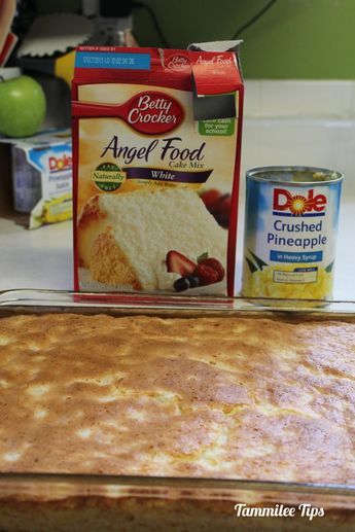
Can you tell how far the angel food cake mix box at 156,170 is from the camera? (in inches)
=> around 36.6 inches
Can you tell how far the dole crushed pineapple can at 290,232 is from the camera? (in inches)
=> around 36.2 inches
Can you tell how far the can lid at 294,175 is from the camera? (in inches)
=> around 38.8 inches
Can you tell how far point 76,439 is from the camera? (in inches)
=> around 29.3 inches
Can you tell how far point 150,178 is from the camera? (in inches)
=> around 36.7 inches
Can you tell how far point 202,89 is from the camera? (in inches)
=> around 35.4 inches
